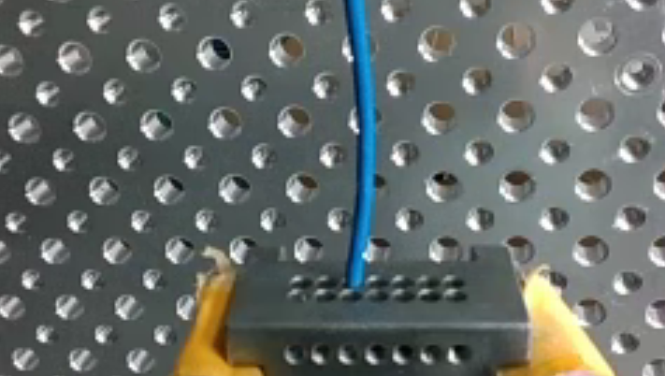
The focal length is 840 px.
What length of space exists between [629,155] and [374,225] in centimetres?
7.2

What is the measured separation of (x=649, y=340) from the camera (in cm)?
24.2

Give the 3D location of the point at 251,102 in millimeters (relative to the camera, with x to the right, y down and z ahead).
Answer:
(-22, -24, 233)

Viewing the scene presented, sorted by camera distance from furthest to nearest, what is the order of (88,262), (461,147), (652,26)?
(88,262), (461,147), (652,26)

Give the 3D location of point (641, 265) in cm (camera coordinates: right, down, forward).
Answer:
(8.6, 2.2, 23.3)

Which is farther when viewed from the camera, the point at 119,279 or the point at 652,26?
the point at 119,279

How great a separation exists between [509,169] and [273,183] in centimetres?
6.7

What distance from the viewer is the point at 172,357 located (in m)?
0.27

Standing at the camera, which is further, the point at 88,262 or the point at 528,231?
the point at 88,262

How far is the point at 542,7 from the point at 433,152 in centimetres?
4.8

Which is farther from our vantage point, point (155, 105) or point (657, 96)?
point (155, 105)

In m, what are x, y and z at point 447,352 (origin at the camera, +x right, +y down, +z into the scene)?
(0.016, 0.023, 0.117)

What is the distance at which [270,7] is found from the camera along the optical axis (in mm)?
221

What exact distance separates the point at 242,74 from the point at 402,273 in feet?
0.37

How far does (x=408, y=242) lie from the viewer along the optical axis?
0.24m

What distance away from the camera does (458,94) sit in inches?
8.73

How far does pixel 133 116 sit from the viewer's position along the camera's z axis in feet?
0.79

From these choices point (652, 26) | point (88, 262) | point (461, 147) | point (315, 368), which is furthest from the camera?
point (88, 262)

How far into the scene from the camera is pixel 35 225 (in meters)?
0.26

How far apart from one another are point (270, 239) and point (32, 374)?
0.332 feet

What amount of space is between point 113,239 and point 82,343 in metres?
0.04

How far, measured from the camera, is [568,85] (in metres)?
0.22

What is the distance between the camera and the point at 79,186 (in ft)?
0.83
